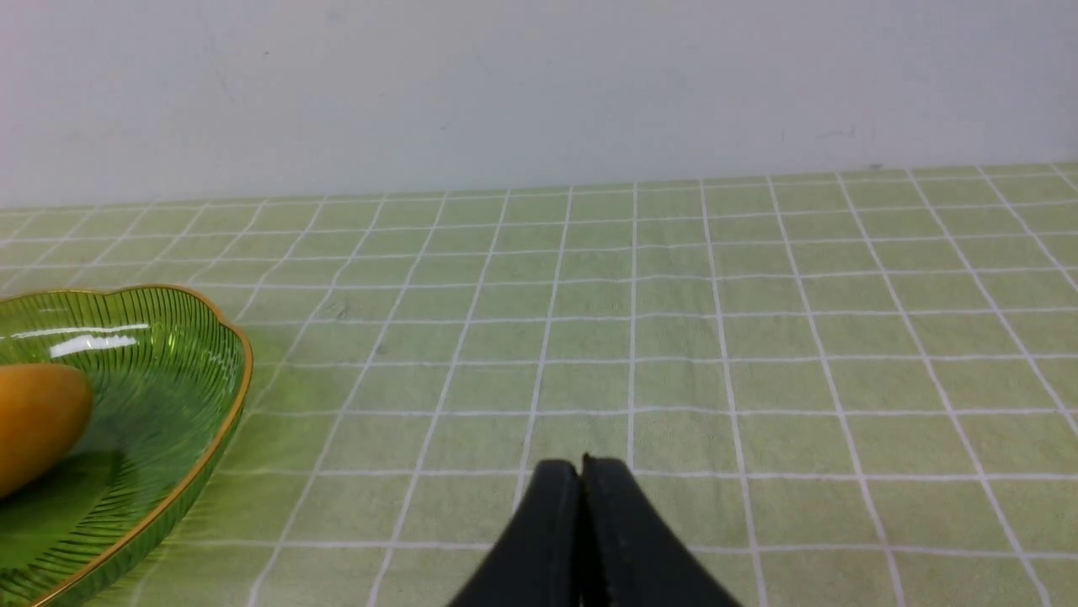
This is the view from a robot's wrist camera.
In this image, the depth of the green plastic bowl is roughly 0.415 meters.
